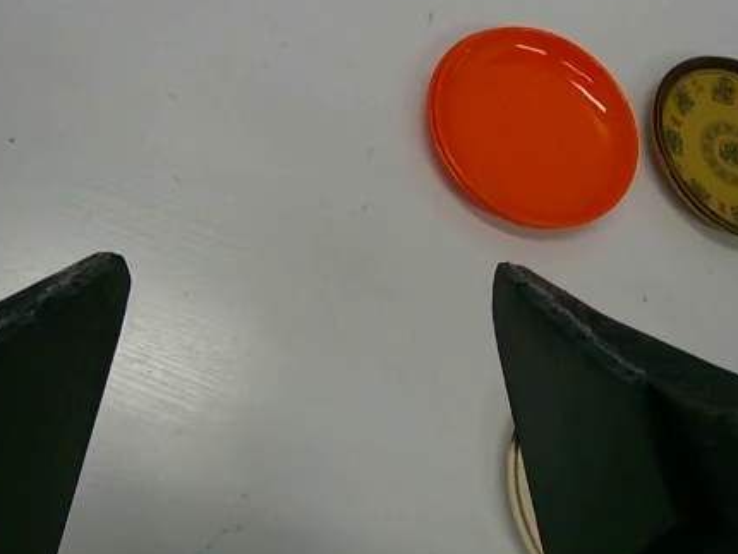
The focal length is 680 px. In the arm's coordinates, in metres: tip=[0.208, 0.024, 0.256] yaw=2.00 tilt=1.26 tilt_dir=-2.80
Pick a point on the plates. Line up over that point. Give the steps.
Plates: pixel (534, 129)
Where the gripper would land: (210, 384)
Offset right in the image: about 0.210 m
Offset up in the image: about 0.179 m
Image right, in the arm's axes = (cos(yaw), sin(yaw)) = (cos(2.00), sin(2.00)) = (-0.416, 0.909)
Image up, in the arm's axes = (-sin(yaw), cos(yaw)) = (-0.909, -0.416)
Move = offset right * image right + offset up * image up = 0.210 * (-0.416, 0.909) + 0.179 * (-0.909, -0.416) = (-0.250, 0.116) m
Target = tip + move = (0.208, 0.024) + (-0.250, 0.116) = (-0.042, 0.140) m
Length of the move = sqrt((-0.250)^2 + 0.116^2) = 0.276 m
Already lined up (within 0.02 m)? 0.276 >= 0.02, so no
